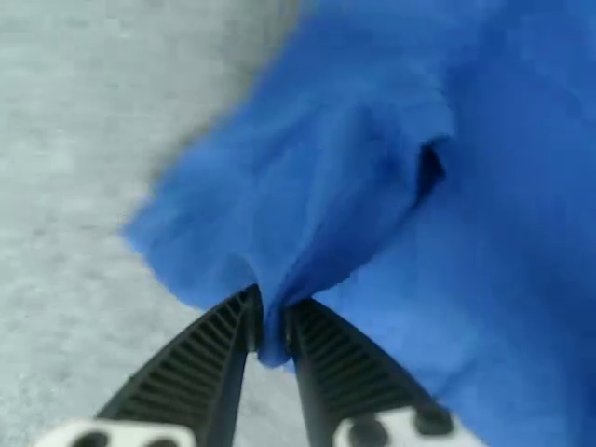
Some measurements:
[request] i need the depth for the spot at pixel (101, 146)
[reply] 24.5 centimeters
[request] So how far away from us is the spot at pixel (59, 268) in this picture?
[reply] 26.5 centimeters
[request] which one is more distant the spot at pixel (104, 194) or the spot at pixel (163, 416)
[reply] The spot at pixel (104, 194)
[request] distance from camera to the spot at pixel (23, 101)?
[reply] 25.1 centimeters
